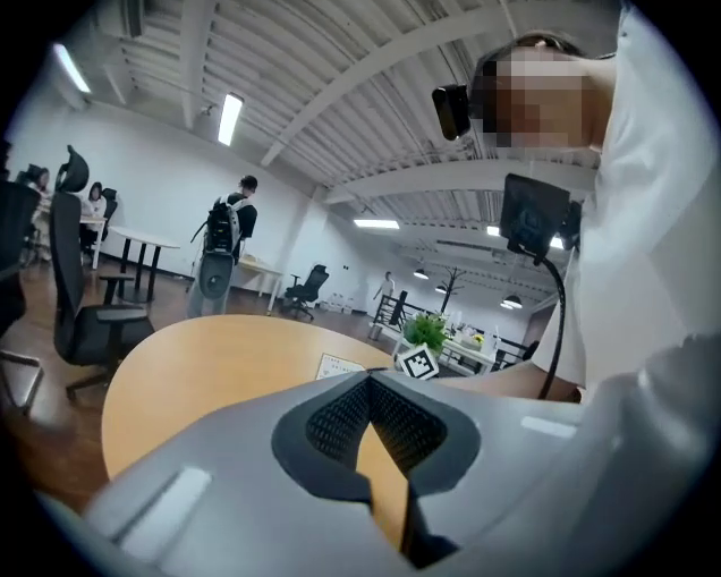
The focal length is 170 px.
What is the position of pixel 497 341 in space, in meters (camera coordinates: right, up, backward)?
(1.671, -0.659, -1.713)

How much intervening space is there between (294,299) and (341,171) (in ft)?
9.626

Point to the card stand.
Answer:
(336,365)

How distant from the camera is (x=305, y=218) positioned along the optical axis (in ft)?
12.560

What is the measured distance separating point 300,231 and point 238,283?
72.80 inches

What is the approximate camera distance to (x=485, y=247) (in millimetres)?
3492

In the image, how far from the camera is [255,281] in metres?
3.565

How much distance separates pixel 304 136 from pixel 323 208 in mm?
1901

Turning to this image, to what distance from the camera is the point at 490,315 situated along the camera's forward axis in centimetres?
414.6

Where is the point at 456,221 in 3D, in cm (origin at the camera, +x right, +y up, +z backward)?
(211.4, 148.7, -334.7)

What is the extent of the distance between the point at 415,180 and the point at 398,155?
481mm

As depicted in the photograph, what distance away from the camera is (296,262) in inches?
155.90

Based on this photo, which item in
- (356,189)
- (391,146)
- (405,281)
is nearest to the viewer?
(391,146)

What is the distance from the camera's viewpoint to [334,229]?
15.327 feet

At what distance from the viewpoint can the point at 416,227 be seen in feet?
13.957

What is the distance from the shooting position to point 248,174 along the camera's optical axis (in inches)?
110.80

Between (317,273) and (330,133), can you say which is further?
(317,273)

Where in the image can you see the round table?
(191,363)

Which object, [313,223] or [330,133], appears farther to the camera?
[313,223]
